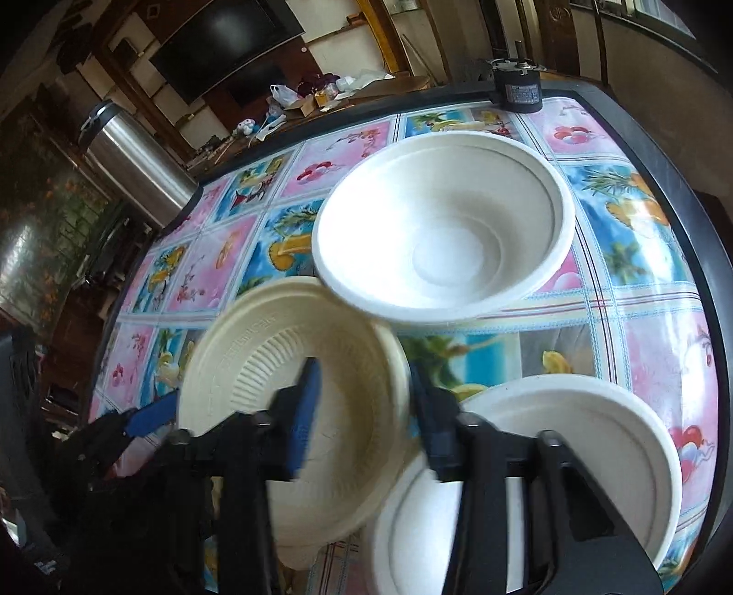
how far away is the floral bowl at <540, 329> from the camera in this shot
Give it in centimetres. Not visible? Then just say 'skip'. skip
Does the white bowl at <445, 224> appear deeper in the image than the spot at <217, 462>? Not visible? Then just say 'skip'. yes
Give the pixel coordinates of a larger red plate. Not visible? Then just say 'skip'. skip
